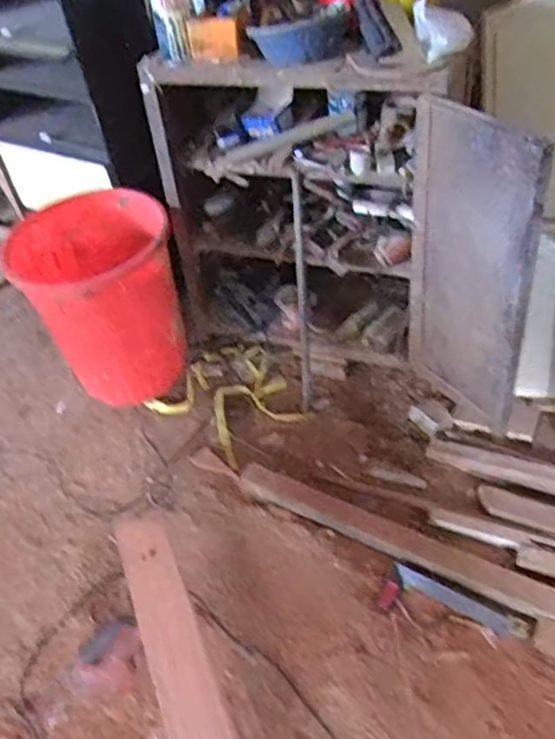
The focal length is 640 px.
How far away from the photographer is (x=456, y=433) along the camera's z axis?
1.846 m

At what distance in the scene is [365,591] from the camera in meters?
1.584

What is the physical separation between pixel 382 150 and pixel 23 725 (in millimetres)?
1622

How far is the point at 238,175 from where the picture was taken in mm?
1784

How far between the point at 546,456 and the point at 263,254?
1015 millimetres

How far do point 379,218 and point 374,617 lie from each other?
1074 mm

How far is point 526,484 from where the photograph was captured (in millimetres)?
1704

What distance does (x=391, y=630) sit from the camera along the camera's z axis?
1514mm

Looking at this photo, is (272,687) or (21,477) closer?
(272,687)

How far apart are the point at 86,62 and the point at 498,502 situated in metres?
1.592

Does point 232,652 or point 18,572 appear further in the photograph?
point 18,572

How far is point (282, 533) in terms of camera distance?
5.618ft

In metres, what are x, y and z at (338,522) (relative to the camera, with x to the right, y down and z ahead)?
(0.161, 0.402, 1.711)

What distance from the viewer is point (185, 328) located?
84.49 inches

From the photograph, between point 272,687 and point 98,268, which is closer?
point 272,687

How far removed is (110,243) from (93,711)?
1289 mm

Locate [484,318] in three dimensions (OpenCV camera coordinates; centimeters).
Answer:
(49.9, -12.3, 154.6)

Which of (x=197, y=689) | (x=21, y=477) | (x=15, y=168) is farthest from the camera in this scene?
(x=15, y=168)

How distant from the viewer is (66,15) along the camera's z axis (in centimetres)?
162.3

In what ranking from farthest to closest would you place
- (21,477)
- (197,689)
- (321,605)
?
(21,477)
(321,605)
(197,689)

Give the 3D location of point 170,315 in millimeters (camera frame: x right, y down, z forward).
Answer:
(-331, -167, 1999)

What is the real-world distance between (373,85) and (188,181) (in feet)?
2.066

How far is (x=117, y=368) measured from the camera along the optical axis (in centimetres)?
199.8
